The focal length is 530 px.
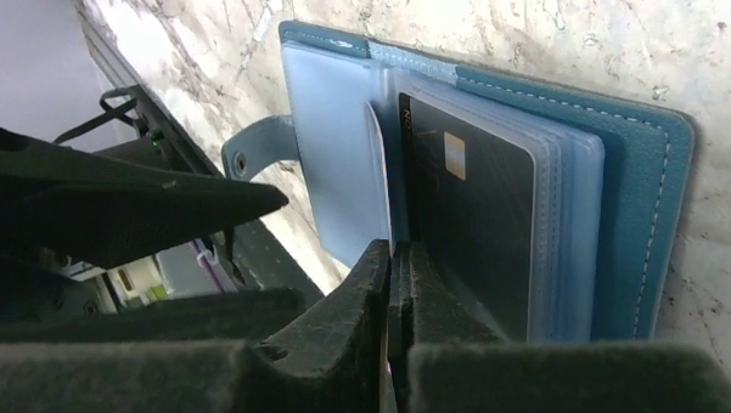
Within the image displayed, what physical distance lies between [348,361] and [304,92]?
0.145m

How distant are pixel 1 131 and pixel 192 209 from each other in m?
0.055

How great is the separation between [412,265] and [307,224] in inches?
6.29

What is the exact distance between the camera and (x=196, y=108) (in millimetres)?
367

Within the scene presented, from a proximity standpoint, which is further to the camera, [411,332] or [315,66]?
[315,66]

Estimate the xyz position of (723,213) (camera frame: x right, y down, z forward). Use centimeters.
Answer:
(6.6, 0.1, 9.0)

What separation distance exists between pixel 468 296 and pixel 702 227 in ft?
0.212

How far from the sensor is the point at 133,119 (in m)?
0.498

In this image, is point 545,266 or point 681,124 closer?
point 681,124

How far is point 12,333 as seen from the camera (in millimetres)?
138

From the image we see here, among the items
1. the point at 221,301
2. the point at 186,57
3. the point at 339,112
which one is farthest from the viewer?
the point at 186,57

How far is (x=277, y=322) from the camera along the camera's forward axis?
0.162 m

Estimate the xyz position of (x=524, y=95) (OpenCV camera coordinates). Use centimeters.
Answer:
(3.6, -2.5, 11.3)

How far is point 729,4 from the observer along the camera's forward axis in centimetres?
7.7

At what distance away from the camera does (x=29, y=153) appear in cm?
15.7

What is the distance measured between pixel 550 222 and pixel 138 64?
452mm

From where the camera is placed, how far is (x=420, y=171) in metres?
0.145

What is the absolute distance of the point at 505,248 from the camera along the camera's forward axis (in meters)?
0.122

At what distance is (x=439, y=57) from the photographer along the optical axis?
0.449ft

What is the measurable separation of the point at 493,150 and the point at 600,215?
2.7 cm

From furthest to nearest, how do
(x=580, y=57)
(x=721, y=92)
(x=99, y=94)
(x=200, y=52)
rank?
(x=99, y=94) > (x=200, y=52) > (x=580, y=57) > (x=721, y=92)

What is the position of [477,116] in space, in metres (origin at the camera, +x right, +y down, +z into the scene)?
(0.026, -0.021, 0.117)
